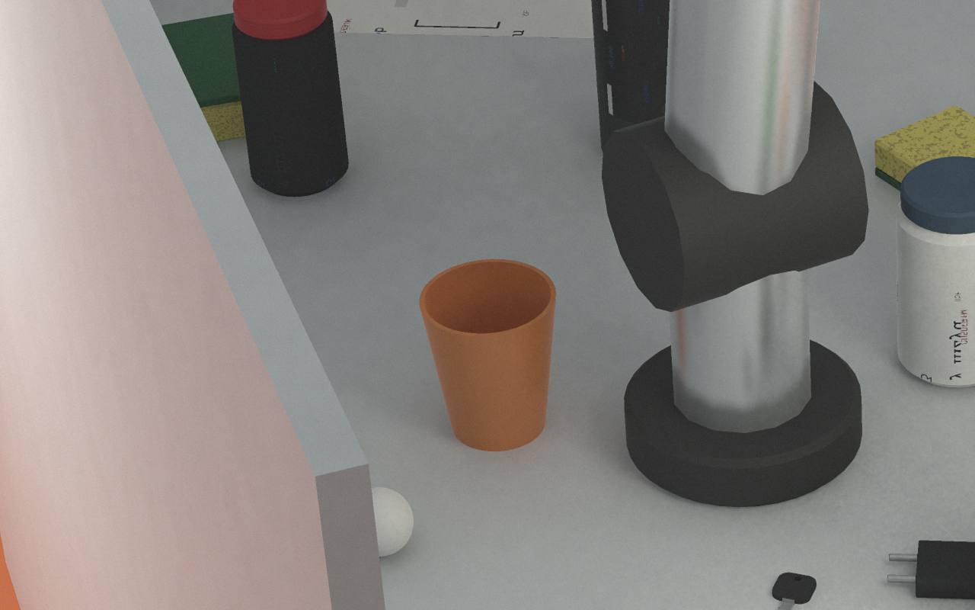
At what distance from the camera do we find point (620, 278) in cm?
229.6

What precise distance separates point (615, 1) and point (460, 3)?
0.30m

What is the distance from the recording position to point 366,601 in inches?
52.33

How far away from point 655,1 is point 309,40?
8.91 inches

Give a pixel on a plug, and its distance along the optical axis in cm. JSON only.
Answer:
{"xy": [941, 569], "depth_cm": 200.7}

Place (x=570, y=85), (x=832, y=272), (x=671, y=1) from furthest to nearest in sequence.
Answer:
(x=570, y=85) > (x=832, y=272) > (x=671, y=1)

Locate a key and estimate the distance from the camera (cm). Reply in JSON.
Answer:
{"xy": [793, 589], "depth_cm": 201.9}

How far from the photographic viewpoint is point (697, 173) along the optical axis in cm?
198.8

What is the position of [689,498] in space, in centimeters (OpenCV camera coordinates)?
(11.8, 11.2, 209.3)

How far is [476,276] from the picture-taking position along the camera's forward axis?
2.16 meters

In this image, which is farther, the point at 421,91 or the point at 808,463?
the point at 421,91

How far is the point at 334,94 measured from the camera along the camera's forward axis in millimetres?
2377

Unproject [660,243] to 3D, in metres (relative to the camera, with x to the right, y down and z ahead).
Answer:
(0.097, -0.034, 2.014)

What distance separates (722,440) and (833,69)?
1.584ft

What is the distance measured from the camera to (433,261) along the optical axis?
91.70 inches

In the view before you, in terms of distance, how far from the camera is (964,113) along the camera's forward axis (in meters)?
2.38

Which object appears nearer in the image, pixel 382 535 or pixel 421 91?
pixel 382 535

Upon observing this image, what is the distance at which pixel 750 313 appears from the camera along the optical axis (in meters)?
2.04

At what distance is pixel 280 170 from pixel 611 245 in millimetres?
231
